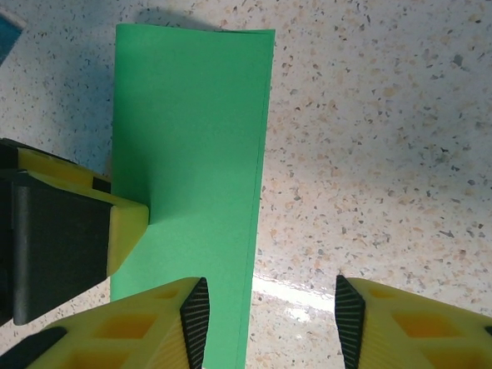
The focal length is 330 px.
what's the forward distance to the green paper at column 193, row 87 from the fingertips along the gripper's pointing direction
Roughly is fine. 4 inches
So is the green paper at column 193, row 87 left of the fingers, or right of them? left
